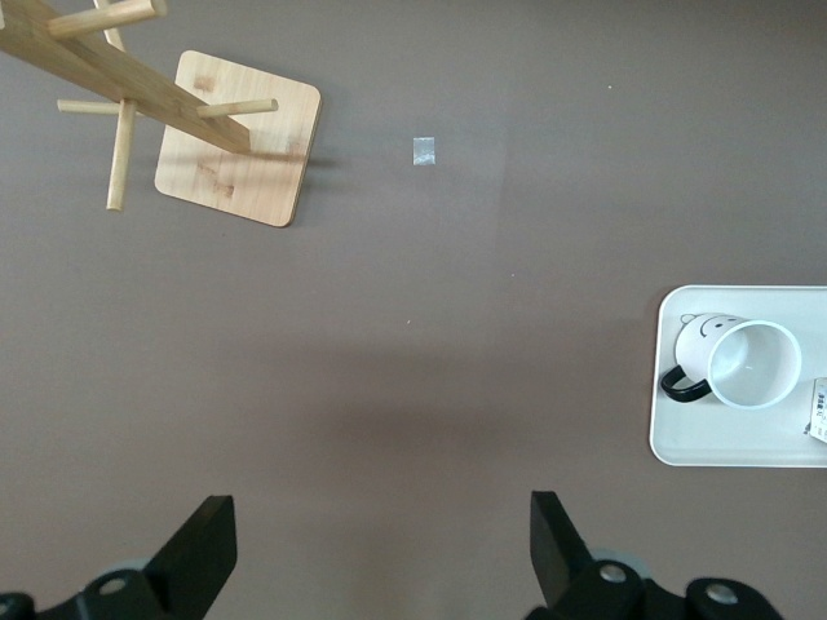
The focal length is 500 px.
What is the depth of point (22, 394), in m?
0.617
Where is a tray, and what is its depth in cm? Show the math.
Pixel: (704, 433)
Endpoints: (738, 465), (740, 287)
Span in pixels = sqrt((740 - 738)^2 + (465 - 287)^2) = 178 px
True span: about 21.9 cm
Depth = focal length * true span / span in pixels = 500 * 21.9 / 178 = 61.5 cm
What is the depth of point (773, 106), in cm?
54.5
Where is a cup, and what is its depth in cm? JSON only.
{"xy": [742, 361], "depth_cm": 57.9}
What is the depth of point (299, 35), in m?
0.546
